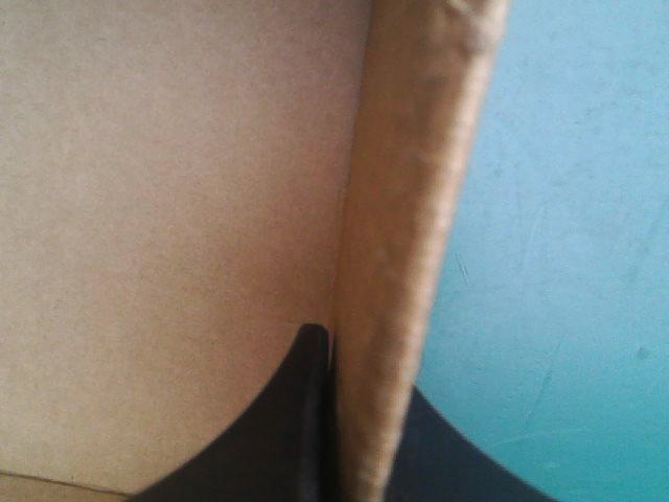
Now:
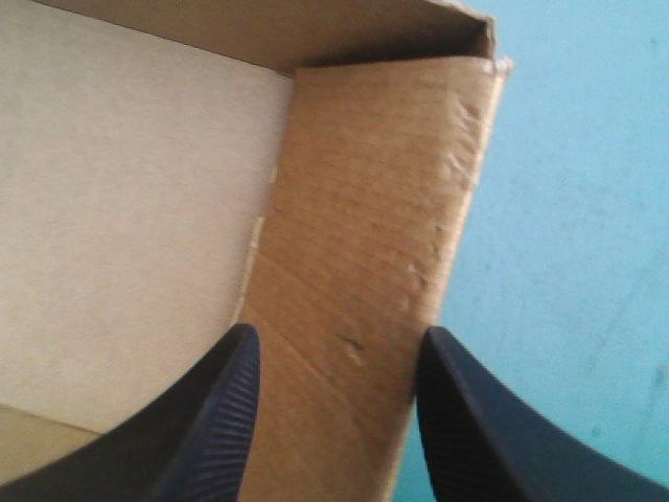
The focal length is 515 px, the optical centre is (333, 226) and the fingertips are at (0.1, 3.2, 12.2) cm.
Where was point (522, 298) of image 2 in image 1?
[542, 205]
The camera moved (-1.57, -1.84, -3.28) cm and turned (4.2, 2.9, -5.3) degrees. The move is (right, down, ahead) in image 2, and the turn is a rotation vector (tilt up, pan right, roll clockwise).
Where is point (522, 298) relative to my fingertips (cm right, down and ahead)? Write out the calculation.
Match in image 1: (542, 205)
Lens distortion: small
Corrected for the turn = (542, 205) rotated by (-4.2, -2.9, 5.3) degrees = (512, 261)
Shift in y = 261 − 298 = -37 px
Pixels from centre = 261 − 226 = 35 px
Depth = (focal length × move down − pixels from centre × move ahead) ÷ shift = (515 × (-1.84) − 35 × (-3.28)) ÷ (-37) = (-947.6 − (-114.8)) ÷ (-37) = -832.8 ÷ (-37) = 22.5 cm
Right of the camera = (x − centre x) × depth ÷ focal length = (522 − 333) × 22.5 ÷ 515 = 8.3 cm
Down from the camera = (y − centre y) × depth ÷ focal length = (298 − 226) × 22.5 ÷ 515 = 3.1 cm
Offset = (right, down, depth) − fingertips = (8.3, 3.1, 22.5) − (0.1, 3.2, 12.2) = (8.2, -0.1, 10.3) cm
Is that point where the fingertips would close? no
